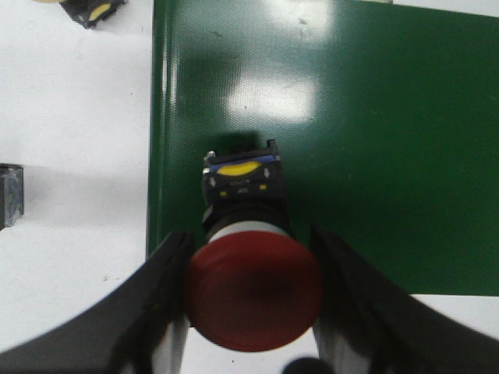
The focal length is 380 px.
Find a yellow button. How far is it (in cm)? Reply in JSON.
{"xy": [231, 171], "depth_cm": 13.3}
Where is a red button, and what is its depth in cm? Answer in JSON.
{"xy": [253, 295], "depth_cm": 10.0}
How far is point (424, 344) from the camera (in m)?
0.063
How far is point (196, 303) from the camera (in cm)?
10.0
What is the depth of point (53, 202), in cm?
25.3
